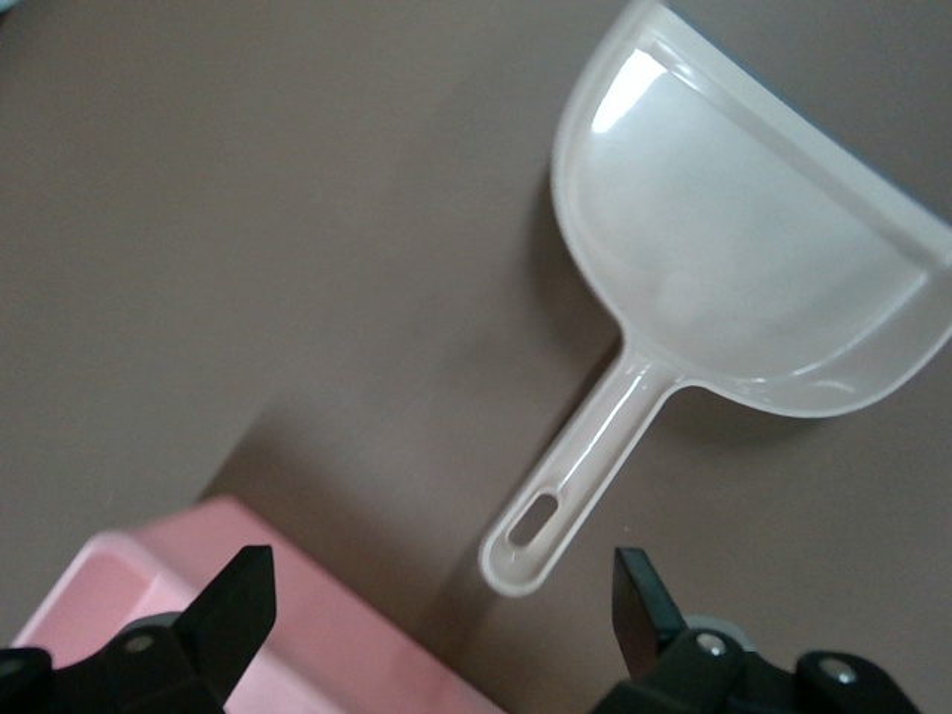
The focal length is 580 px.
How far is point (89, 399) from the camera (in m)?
0.344
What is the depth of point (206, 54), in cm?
33.2
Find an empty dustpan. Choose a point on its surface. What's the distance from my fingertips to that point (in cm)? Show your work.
Where the fingertips would meet: at (444, 581), depth ≈ 16.4 cm
Empty dustpan: at (743, 253), depth ≈ 32.0 cm
Forward = object depth − fingertip depth = 32.0 − 16.4 = 15.6 cm
Right of the fingertips ≈ 15.7 cm
Down from the fingertips ≈ -12.4 cm
Total distance = √(forward² + right² + down²) = √(15.6² + 15.7² + (-12.4)²) = 25.4 cm
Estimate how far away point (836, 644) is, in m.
0.331
